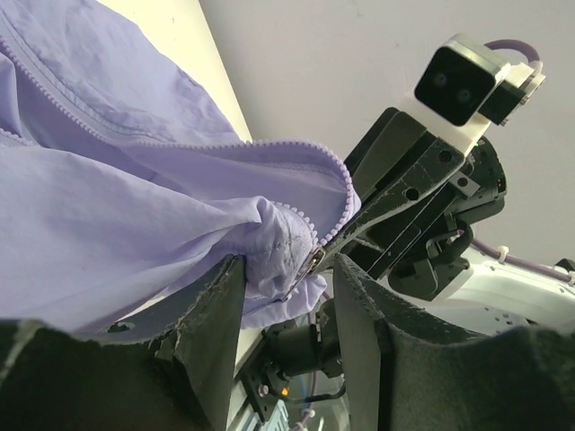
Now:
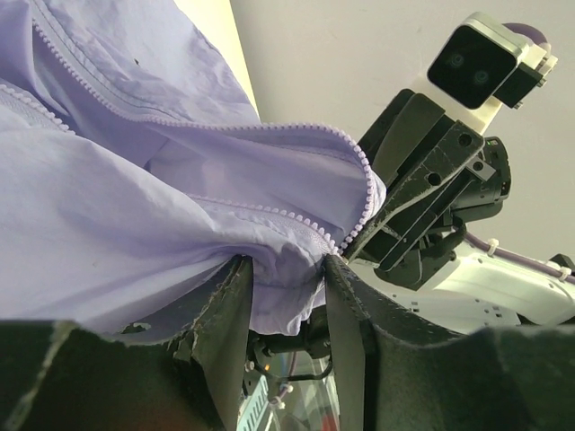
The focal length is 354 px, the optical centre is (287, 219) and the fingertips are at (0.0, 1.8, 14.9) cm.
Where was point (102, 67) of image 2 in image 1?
[92, 103]
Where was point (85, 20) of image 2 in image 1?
[73, 66]
